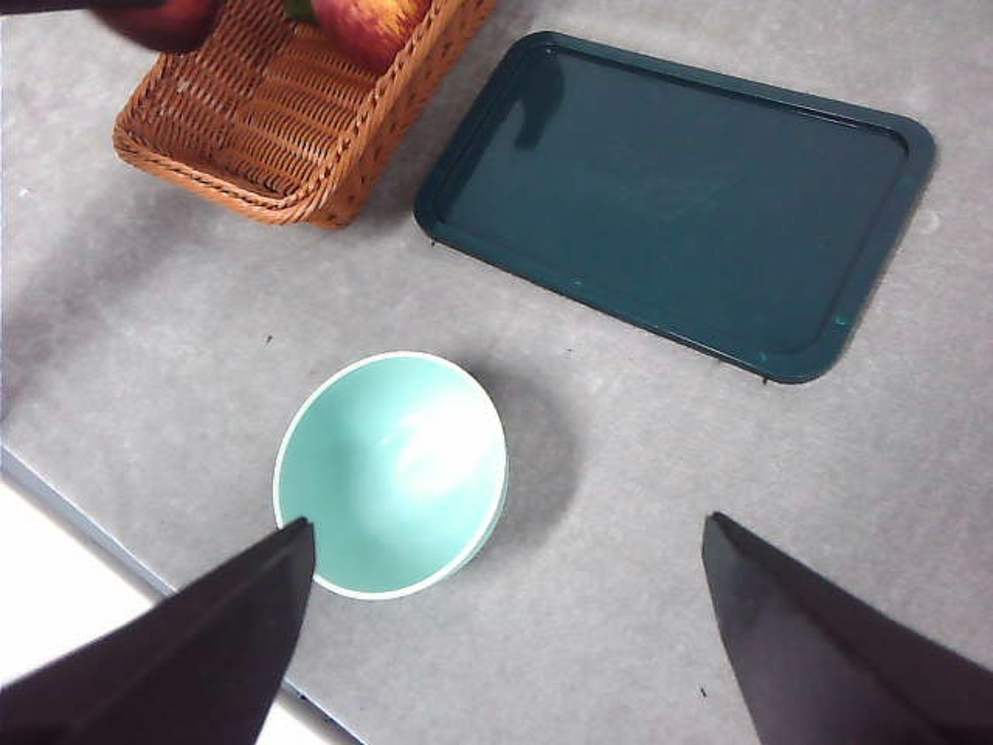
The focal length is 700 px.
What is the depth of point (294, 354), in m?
0.44
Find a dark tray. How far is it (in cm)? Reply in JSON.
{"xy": [675, 200], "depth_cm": 40.1}
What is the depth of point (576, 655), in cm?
33.4
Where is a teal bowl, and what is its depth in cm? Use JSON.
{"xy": [391, 474], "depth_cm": 39.1}
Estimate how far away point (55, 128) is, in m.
0.59
